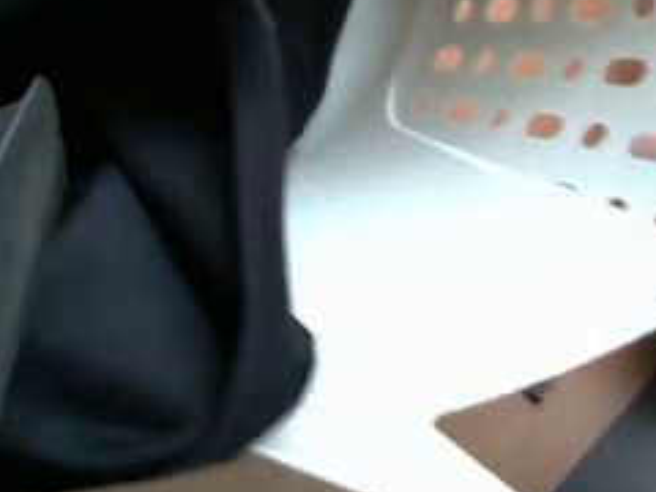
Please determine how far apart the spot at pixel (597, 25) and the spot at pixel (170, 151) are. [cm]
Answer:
29.5
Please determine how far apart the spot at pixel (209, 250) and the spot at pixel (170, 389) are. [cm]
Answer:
3.3
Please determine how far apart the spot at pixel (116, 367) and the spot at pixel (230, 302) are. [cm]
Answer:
3.2
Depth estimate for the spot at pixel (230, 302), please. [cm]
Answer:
21.5
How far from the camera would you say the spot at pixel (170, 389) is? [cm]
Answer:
20.4
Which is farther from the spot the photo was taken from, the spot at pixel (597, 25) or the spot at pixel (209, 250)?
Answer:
spot at pixel (597, 25)
